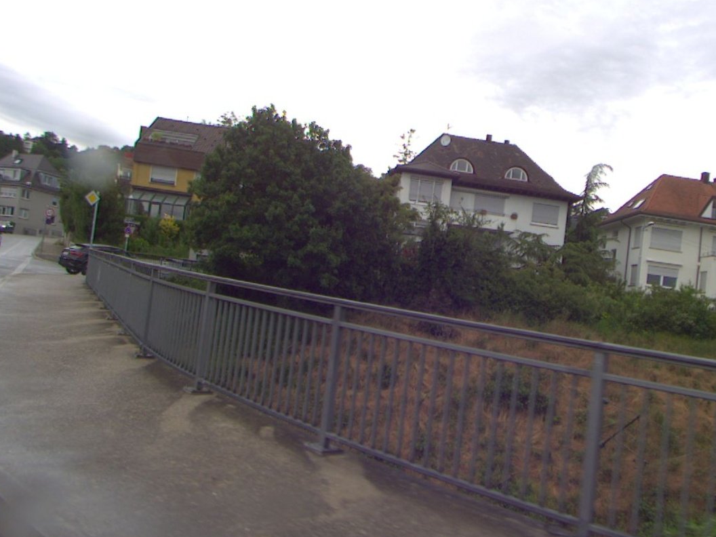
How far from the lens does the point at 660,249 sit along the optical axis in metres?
56.2

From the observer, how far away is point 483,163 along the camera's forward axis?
58467 millimetres

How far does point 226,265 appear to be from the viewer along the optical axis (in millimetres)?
30143

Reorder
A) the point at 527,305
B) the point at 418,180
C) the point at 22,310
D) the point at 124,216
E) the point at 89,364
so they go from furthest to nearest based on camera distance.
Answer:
the point at 418,180 > the point at 124,216 > the point at 527,305 > the point at 22,310 > the point at 89,364

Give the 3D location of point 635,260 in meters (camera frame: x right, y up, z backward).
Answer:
(24.56, 0.73, -57.22)

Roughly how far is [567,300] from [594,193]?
25.8 meters

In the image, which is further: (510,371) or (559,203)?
(559,203)

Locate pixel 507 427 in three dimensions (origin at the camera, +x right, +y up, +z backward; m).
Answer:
(6.30, -6.43, -27.53)

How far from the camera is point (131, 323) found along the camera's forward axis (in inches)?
419

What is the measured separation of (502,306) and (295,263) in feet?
38.5

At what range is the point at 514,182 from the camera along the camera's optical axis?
56.8 metres

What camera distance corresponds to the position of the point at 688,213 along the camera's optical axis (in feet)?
188

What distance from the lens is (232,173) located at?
29282mm

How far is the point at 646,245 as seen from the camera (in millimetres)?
56178

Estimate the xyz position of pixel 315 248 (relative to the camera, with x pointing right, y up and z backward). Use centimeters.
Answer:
(-173, 79, -2819)

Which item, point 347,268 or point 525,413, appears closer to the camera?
point 525,413

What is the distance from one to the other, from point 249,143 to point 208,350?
2380 cm

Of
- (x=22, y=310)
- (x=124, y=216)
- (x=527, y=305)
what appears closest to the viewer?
(x=22, y=310)

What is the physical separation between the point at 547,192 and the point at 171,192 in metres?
30.3

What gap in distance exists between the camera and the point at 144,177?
176 ft

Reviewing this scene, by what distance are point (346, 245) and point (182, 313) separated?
2469 cm

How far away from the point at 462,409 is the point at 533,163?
36.6 metres
